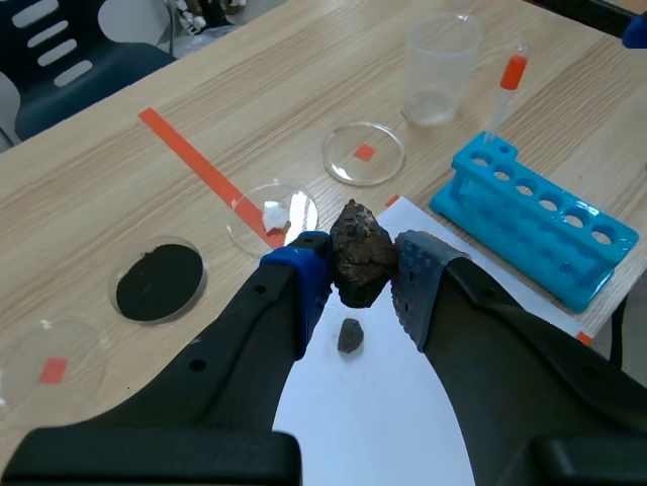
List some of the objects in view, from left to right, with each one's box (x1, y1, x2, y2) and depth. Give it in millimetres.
- dark blue plastic chair: [0, 0, 175, 140]; 1010 mm
- clear petri dish: [0, 318, 108, 428]; 329 mm
- clear petri dish: [108, 237, 207, 325]; 367 mm
- clear petri dish: [226, 181, 319, 256]; 406 mm
- white chunk: [262, 201, 289, 233]; 388 mm
- white paper sheet: [274, 197, 581, 486]; 300 mm
- clear petri dish: [322, 123, 405, 186]; 441 mm
- small dark stone: [331, 199, 397, 308]; 143 mm
- small dark stone: [338, 318, 364, 353]; 316 mm
- clear plastic cup: [403, 13, 482, 126]; 441 mm
- blue test tube rack: [429, 134, 639, 312]; 314 mm
- test tube: [483, 45, 528, 146]; 273 mm

